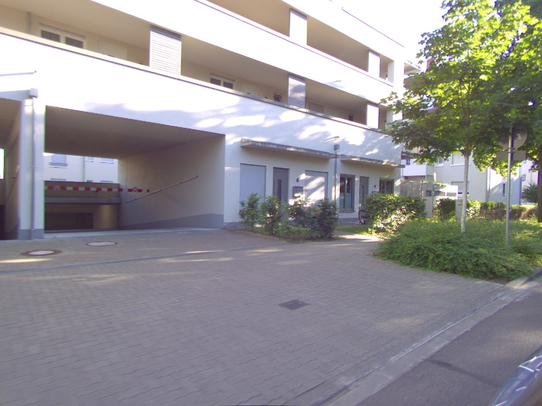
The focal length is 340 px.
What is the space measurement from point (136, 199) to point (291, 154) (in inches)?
427

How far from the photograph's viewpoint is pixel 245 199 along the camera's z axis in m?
13.8

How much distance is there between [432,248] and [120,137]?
1316cm

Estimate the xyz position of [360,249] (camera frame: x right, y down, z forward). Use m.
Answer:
(2.38, 1.20, 9.07)

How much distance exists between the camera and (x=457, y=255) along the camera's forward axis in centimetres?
717

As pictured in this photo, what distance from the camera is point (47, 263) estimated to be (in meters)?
6.18

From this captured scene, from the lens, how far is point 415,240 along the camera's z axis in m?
7.79

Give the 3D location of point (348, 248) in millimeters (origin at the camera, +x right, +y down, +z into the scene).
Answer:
(2053, 1178, 9052)

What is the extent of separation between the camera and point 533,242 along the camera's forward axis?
8318 mm

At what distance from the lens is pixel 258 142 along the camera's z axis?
43.2ft

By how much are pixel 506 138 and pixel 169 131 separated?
1087 centimetres

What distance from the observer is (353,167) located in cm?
1847

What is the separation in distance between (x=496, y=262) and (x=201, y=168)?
11.0 m

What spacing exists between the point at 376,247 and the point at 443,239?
1.71 meters

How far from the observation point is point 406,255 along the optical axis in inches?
308

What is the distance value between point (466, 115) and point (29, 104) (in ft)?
37.6

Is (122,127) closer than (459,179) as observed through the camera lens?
Yes

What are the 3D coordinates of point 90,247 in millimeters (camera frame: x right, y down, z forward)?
(-4337, 1033, 7951)

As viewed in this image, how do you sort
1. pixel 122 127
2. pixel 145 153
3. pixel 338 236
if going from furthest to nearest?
pixel 145 153
pixel 122 127
pixel 338 236

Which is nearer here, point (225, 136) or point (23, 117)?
point (23, 117)

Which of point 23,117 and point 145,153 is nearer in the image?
point 23,117

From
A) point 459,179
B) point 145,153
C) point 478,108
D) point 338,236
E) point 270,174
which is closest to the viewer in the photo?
point 478,108

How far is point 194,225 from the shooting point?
49.1ft
